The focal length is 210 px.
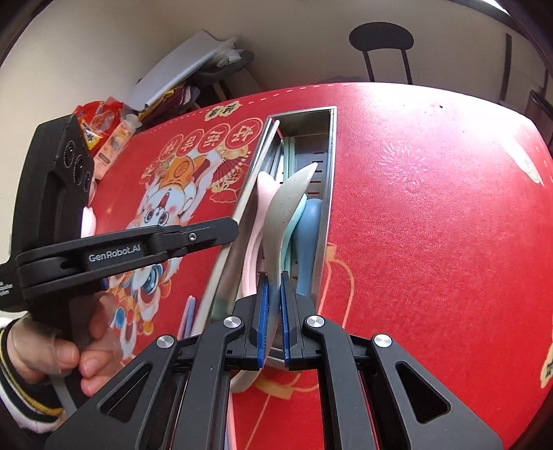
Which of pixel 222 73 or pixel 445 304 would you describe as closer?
pixel 445 304

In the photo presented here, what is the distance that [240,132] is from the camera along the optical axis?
13.77 inches

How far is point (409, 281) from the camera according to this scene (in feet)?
0.518

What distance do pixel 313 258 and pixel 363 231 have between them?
0.186 feet

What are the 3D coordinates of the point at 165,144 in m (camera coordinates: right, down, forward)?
(-0.278, -0.221, 0.469)

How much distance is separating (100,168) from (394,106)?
3.092ft

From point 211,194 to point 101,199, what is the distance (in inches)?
20.88

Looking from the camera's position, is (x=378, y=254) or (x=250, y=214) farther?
(x=250, y=214)

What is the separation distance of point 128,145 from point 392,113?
0.859m

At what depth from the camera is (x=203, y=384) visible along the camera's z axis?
46mm

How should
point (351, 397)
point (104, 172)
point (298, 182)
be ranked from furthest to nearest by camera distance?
point (104, 172) > point (298, 182) > point (351, 397)

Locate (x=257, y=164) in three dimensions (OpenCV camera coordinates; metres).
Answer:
(-0.017, -0.074, 0.235)

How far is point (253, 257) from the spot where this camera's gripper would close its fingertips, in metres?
0.063

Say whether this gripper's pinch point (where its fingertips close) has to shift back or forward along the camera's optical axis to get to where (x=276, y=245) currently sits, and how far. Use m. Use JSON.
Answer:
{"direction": "back", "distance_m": 0.024}

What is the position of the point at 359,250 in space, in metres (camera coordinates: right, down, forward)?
(0.081, 0.019, 0.189)

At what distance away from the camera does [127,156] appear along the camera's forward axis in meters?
0.591

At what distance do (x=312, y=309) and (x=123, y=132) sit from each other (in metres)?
0.950

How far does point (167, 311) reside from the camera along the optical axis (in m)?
0.242

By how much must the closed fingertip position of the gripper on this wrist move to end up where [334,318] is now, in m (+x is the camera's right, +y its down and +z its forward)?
(0.053, 0.041, 0.042)

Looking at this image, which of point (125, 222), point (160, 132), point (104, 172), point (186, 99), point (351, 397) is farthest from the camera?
point (186, 99)

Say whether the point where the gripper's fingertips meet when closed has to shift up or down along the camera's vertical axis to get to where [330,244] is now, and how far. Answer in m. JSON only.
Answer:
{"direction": "up", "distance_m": 0.023}

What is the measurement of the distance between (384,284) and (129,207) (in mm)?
497

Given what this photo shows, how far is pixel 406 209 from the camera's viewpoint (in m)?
0.185

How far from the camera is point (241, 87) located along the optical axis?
3.328ft

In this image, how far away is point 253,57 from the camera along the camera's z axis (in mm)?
809

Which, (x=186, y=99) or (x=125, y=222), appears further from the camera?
(x=186, y=99)

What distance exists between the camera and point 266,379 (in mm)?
166
